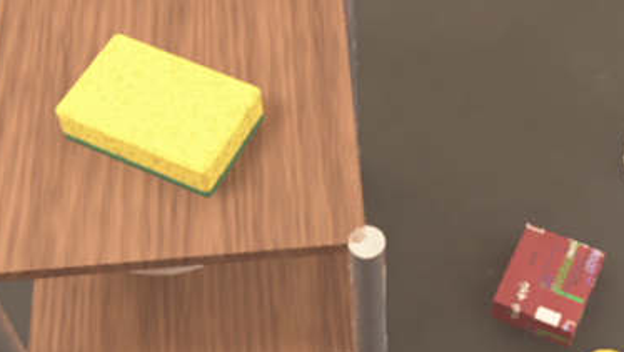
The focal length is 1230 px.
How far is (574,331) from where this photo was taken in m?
1.01

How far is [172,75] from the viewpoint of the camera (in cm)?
75.6

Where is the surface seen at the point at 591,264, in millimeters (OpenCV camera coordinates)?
(233, 74, 1019)

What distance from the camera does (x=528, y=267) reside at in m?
1.02

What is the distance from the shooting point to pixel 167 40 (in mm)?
811

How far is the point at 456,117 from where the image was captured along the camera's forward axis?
1146 millimetres

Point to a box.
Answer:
(548, 286)

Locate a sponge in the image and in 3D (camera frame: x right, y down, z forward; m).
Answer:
(162,114), at (-0.089, -0.037, 0.740)

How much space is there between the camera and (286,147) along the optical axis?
0.76m

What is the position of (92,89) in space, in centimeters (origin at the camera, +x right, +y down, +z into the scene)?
(-13.4, -5.3, 75.4)

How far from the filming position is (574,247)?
102.9 centimetres

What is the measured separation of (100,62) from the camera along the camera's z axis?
765 mm
